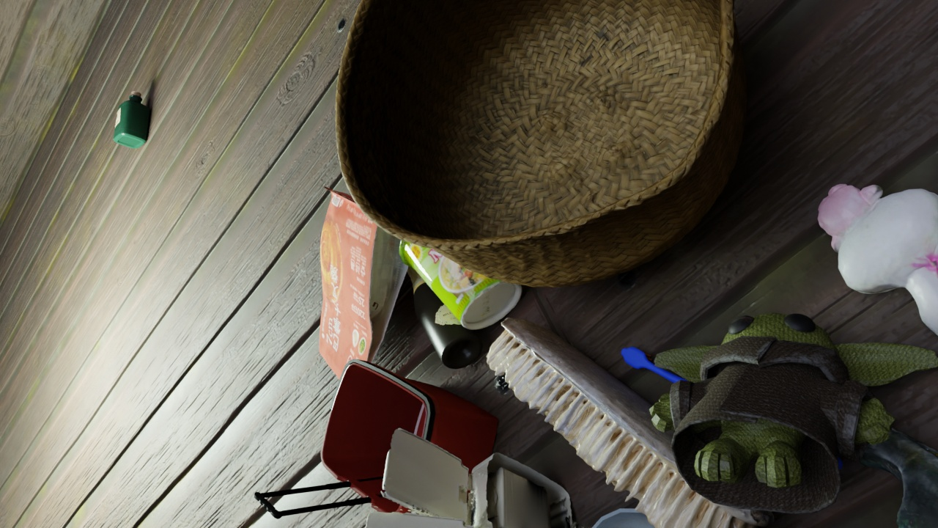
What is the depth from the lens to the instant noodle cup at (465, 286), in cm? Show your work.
Edges: (399, 251), (519, 301)
Actual size across the view ~ 13.2 cm
Size in the image = sqrt((519 - 399)**2 + (301 - 251)**2) = 130 px
Focal length ~ 670 px
Depth = focal length * actual size / size in the image = 670 * 13.2 / 130 = 68.0 cm
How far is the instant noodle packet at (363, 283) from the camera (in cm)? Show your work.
Edges: (339, 192), (339, 377)
Actual size across the view ~ 22.0 cm
Size in the image = 377 - 192 = 185 px
Depth = focal length * actual size / size in the image = 670 * 22.0 / 185 = 79.7 cm
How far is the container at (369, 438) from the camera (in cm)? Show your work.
Edges: (254, 495), (498, 421)
Actual size across the view ~ 24.1 cm
Size in the image = sqrt((498 - 254)**2 + (495 - 421)**2) = 255 px
Depth = focal length * actual size / size in the image = 670 * 24.1 / 255 = 63.3 cm
